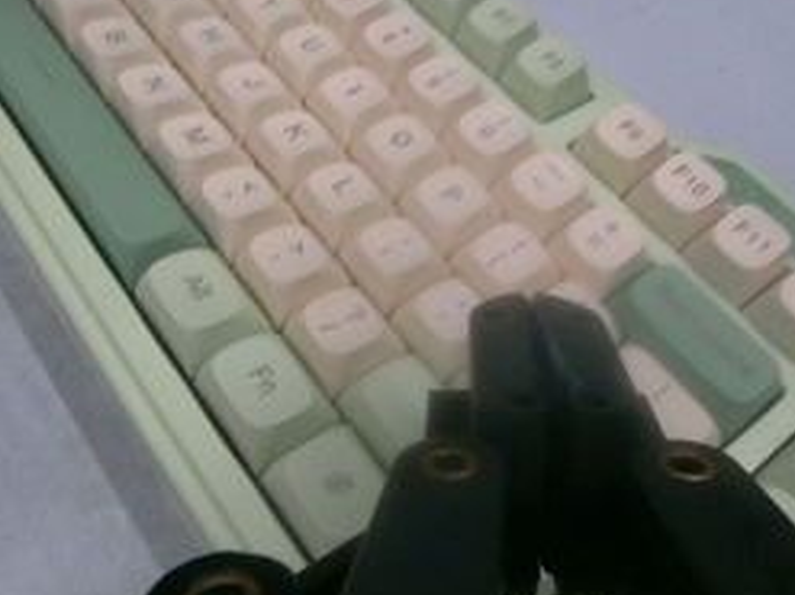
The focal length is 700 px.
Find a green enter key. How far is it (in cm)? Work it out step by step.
Location: (693, 342)
Edges: (631, 280), (761, 410)
Apparent span = √((761 − 631)² + (410 − 280)²) = 184 px
Actual span ≈ 3.6 cm
Depth = focal length × actual span / apparent span = 700 × 3.6 / 184 = 13.7 cm
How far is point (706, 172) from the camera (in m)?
0.160
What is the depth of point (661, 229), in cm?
15.9
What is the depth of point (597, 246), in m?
0.148
